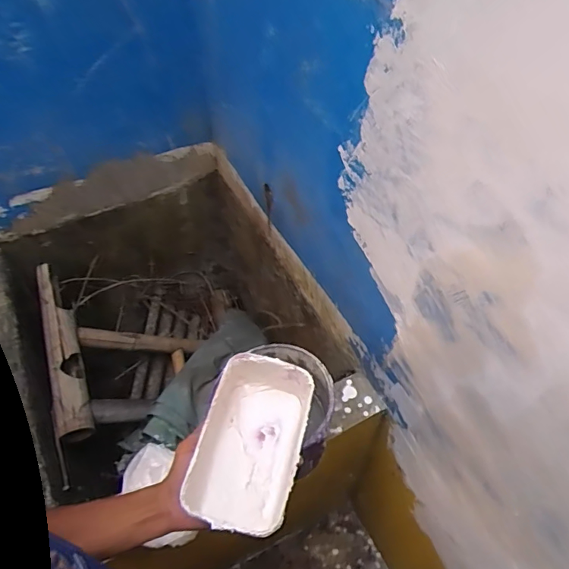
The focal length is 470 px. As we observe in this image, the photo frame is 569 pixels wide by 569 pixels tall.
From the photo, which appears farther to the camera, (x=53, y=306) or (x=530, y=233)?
(x=53, y=306)

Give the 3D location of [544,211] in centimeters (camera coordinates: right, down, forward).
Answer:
(22.6, -6.4, 40.7)

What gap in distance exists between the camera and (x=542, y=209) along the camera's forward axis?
16.08 inches

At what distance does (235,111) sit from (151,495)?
36.46 inches

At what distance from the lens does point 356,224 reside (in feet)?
2.394

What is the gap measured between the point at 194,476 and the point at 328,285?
1.877 feet

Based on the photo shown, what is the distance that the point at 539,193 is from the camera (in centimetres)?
40.4

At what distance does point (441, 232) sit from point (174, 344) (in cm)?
108.1

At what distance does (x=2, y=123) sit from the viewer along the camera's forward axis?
3.327ft

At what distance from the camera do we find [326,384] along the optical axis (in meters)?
0.772

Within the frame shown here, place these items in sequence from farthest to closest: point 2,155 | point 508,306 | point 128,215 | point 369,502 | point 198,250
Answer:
point 198,250 → point 369,502 → point 128,215 → point 2,155 → point 508,306

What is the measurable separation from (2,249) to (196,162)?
1.822 ft

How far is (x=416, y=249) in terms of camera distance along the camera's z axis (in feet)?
1.995

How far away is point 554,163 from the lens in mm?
382

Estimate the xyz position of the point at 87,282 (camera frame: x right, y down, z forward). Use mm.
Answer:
(-572, -6, 1359)

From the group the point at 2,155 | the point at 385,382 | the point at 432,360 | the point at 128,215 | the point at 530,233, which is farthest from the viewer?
the point at 128,215

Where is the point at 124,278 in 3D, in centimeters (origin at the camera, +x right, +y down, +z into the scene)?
(-47.8, -1.9, 140.0)

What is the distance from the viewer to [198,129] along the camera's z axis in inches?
49.23

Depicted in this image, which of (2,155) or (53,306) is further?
(53,306)

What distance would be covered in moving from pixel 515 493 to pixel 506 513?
7.6 centimetres

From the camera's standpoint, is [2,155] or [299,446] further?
[2,155]

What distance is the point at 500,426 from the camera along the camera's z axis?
609mm

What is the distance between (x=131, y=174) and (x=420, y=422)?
954 mm
